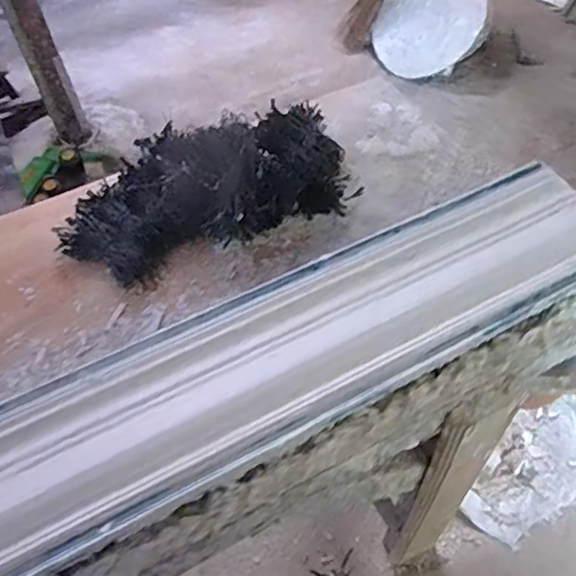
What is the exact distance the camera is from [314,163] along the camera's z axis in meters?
0.839

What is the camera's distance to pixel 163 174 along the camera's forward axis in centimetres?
86.0

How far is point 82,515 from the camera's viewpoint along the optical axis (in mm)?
566

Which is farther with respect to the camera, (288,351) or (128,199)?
(128,199)

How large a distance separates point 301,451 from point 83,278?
415mm

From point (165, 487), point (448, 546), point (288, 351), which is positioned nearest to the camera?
point (165, 487)

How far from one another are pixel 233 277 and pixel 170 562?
377 mm

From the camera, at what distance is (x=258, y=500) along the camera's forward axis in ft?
2.056

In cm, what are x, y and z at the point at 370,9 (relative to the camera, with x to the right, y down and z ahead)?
(35.6, -120.8, 250.6)

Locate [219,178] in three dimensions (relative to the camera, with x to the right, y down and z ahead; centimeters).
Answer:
(-9.6, -15.4, 80.9)

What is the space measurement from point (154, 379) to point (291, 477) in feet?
0.620

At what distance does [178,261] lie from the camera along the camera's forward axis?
2.728 ft

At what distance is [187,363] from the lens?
0.669 meters

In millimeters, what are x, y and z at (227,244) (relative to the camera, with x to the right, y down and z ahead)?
(-89, -64, 845)

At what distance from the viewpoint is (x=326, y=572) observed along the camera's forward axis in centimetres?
131.9

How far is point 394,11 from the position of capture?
2482 millimetres

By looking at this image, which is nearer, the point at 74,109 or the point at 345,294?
the point at 345,294

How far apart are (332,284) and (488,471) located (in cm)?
92.7

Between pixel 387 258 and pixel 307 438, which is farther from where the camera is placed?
pixel 387 258

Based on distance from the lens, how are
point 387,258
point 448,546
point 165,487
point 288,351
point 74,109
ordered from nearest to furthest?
point 165,487
point 288,351
point 387,258
point 448,546
point 74,109

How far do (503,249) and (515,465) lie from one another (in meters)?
0.873

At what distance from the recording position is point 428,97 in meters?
2.431

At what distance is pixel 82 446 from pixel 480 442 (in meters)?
0.520
